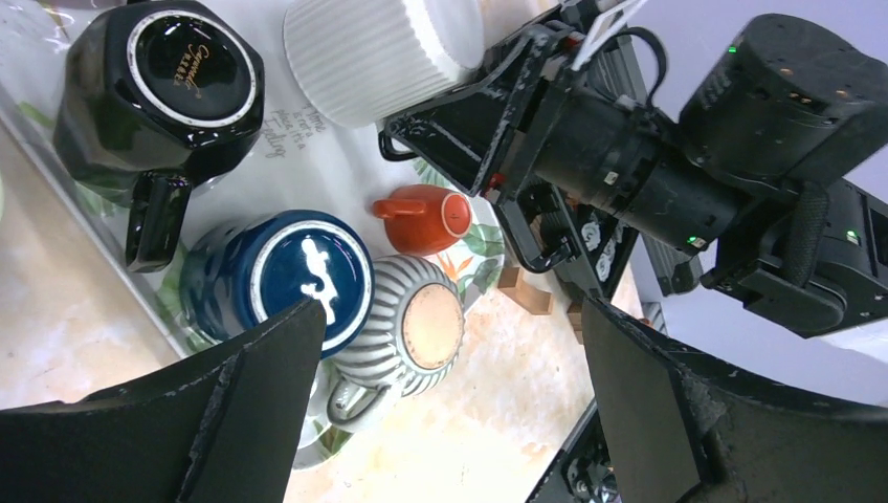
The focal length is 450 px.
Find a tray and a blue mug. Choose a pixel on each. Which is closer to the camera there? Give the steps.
Tray: pixel (315, 168), depth ≈ 34.2 cm
Blue mug: pixel (279, 259), depth ≈ 22.7 cm
Compare the depths: 22.7 < 34.2
Closer to the camera: blue mug
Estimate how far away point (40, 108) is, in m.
0.232
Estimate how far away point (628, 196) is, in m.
0.248
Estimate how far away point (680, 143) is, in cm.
22.5
